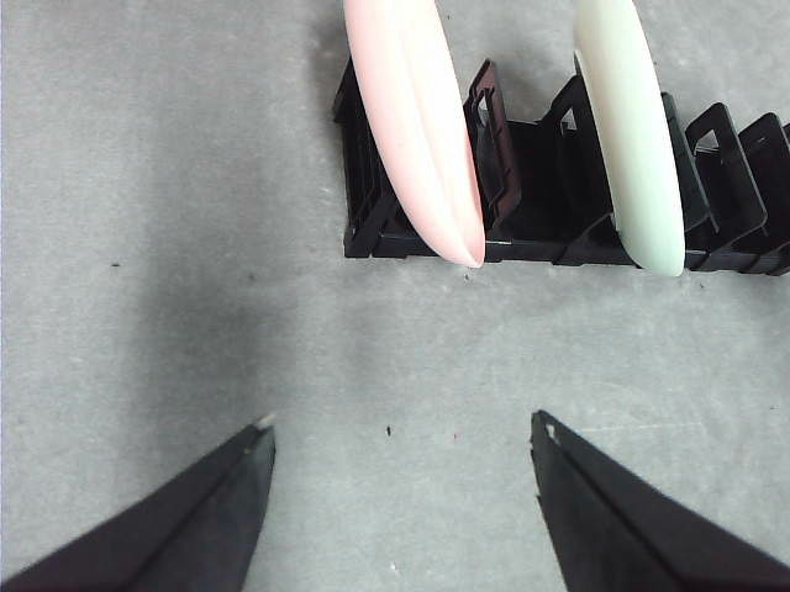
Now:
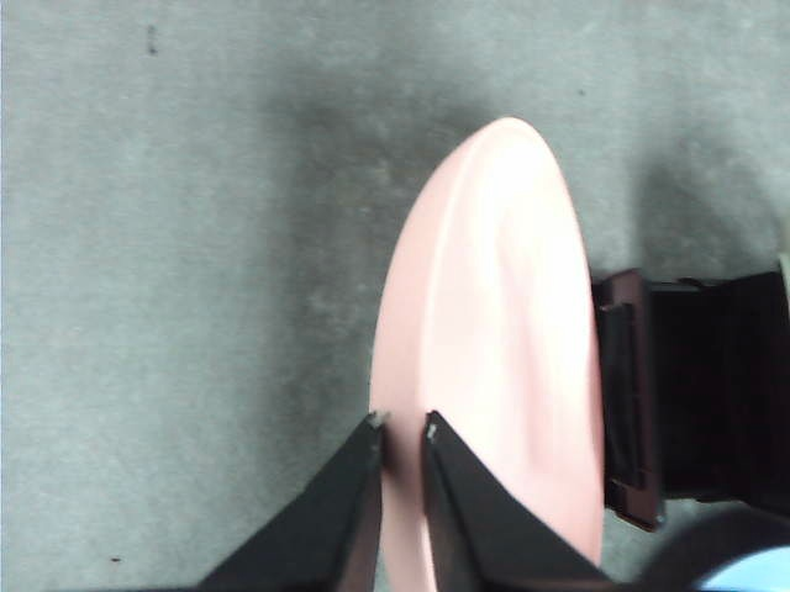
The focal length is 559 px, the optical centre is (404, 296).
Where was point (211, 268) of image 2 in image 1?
[192, 81]
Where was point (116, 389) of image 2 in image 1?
[118, 149]
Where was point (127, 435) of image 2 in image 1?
[127, 181]
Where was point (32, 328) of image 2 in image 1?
[51, 102]
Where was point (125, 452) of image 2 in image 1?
[125, 191]
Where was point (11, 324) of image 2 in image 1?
[35, 98]
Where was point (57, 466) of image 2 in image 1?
[68, 196]
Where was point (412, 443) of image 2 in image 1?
moved
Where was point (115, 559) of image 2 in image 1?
[115, 266]
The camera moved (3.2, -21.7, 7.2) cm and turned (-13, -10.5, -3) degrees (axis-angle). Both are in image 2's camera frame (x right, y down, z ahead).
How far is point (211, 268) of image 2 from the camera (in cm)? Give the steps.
Match in image 1: (192, 81)
Lens distortion: small
Without the rotation = (192, 81) rotated by (13, 10.5, 3) degrees = (300, -74)
Disparity in y = -74 - 268 = -342 px
Pixels from centre = -74 - 296 = -370 px
Depth = (focal length · move down - pixels from centre · move ahead) / disparity = (559 · (-21.7) - (-370) · 7.2) / (-342) = (-12130.3 - (-2664)) / (-342) = -9466.3 / (-342) = 27.7 cm
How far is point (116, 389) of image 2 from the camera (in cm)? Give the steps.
Match in image 1: (118, 149)
Lens distortion: small
Without the rotation = (118, 149) rotated by (13, 10.5, 3) degrees = (230, 6)
Disparity in y = 6 - 389 = -383 px
Pixels from centre = 6 - 296 = -290 px
Depth = (focal length · move down - pixels from centre · move ahead) / disparity = (559 · (-21.7) - (-290) · 7.2) / (-383) = (-12130.3 - (-2088)) / (-383) = -10042.3 / (-383) = 26.2 cm
